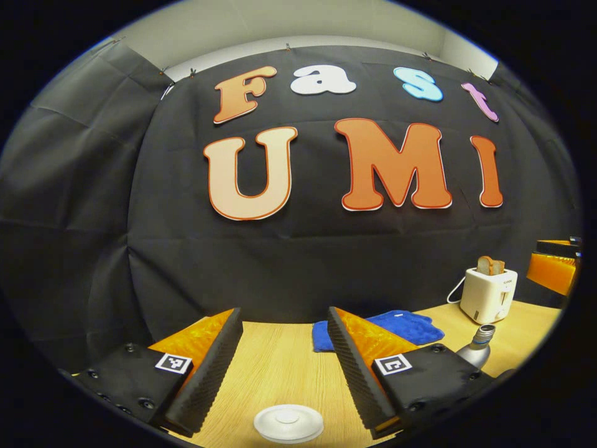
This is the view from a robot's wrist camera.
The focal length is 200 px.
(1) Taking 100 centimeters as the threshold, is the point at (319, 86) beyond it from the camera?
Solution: no
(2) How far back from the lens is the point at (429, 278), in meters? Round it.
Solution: 0.53
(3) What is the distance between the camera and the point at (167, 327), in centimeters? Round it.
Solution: 55
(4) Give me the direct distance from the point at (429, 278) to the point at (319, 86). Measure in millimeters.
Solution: 837
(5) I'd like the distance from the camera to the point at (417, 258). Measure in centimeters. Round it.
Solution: 55
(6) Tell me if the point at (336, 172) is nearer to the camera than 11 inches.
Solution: no
